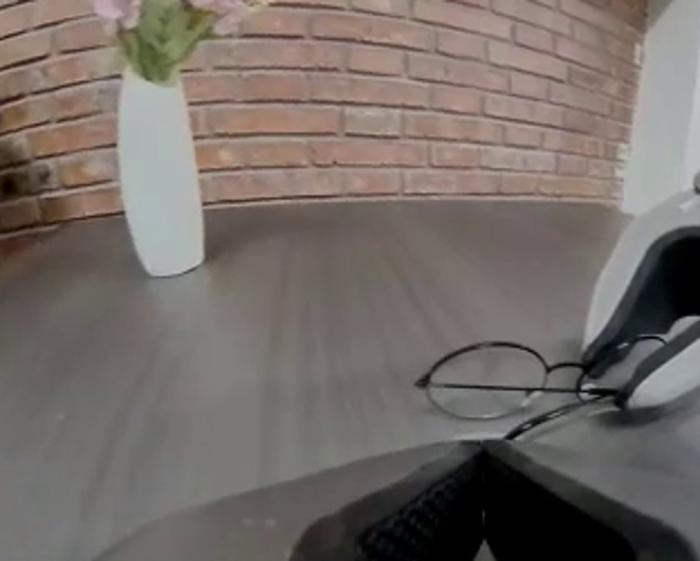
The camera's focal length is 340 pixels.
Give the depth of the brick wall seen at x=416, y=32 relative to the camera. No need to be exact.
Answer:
588 mm
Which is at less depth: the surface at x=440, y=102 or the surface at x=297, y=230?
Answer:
The surface at x=297, y=230
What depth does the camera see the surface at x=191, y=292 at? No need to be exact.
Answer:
326 mm
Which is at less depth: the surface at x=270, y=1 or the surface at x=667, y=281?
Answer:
The surface at x=667, y=281
